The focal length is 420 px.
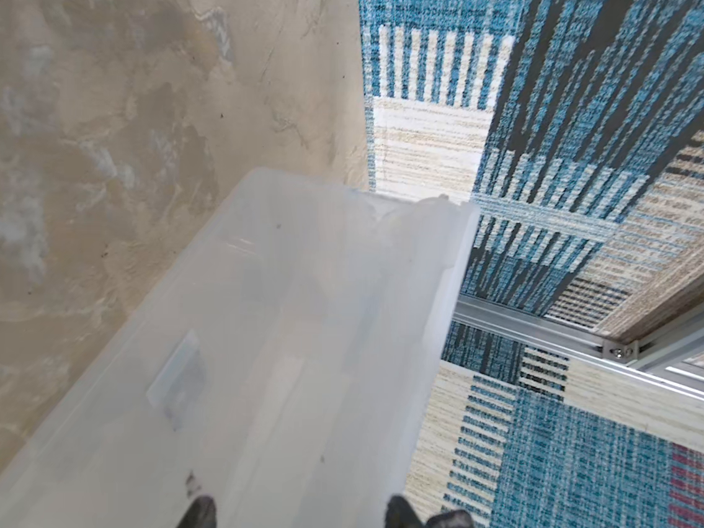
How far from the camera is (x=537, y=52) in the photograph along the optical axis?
330mm

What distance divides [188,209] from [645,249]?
465mm

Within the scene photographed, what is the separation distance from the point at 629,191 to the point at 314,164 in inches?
11.72

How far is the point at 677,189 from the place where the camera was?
390 millimetres

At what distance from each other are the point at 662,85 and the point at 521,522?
1.580 feet

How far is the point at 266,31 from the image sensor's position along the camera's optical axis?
18.5 centimetres

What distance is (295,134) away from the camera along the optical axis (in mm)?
242

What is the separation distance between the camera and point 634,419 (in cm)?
59.5

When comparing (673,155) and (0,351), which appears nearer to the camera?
(0,351)

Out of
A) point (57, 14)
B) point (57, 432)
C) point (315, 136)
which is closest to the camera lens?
point (57, 14)

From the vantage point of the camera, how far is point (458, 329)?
66.9 centimetres

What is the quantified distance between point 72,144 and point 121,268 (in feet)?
0.14

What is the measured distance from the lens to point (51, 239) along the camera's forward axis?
0.11m

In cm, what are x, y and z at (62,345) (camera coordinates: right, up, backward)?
(-8.9, -2.4, -11.8)

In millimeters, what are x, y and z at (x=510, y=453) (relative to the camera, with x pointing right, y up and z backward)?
(209, -241, -587)

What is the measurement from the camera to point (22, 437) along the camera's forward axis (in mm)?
111

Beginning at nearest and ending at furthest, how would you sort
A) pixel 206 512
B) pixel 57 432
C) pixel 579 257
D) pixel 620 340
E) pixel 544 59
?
pixel 206 512, pixel 57 432, pixel 544 59, pixel 579 257, pixel 620 340

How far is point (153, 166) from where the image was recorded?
13.8 cm

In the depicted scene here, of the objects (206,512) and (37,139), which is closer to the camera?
(206,512)

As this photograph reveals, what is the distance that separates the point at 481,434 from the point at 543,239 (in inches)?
10.61

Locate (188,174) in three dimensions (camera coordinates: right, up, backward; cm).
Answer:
(-6.5, 3.3, -15.7)

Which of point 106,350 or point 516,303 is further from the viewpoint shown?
point 516,303

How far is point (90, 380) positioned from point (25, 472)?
0.03 meters
